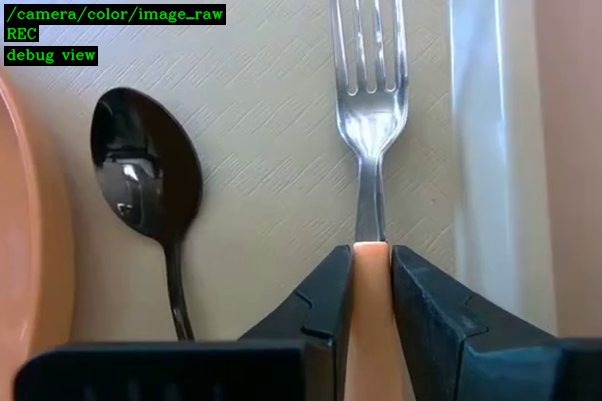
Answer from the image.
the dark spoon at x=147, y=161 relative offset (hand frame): 7.8 cm left, 2.5 cm up, 2.7 cm forward
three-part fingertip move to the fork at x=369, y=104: 0.2 cm left, 4.3 cm up, 3.0 cm forward
